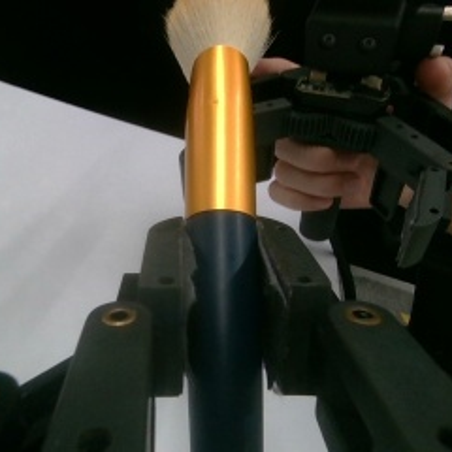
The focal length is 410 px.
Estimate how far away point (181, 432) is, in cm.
20.9
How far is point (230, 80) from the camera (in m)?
0.10
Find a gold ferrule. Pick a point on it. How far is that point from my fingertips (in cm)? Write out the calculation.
Where the fingertips would meet: pixel (214, 253), depth: about 11.4 cm
Gold ferrule: pixel (219, 132), depth: about 9.1 cm
Forward = object depth - fingertip depth = 9.1 - 11.4 = -2.3 cm
Right of the fingertips: about -0.1 cm
Down from the fingertips: about -2.8 cm
Distance = sqrt(forward^2 + right^2 + down^2) = sqrt((-2.3)^2 + (-0.1)^2 + (-2.8)^2) = 3.6 cm
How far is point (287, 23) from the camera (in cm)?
94.4
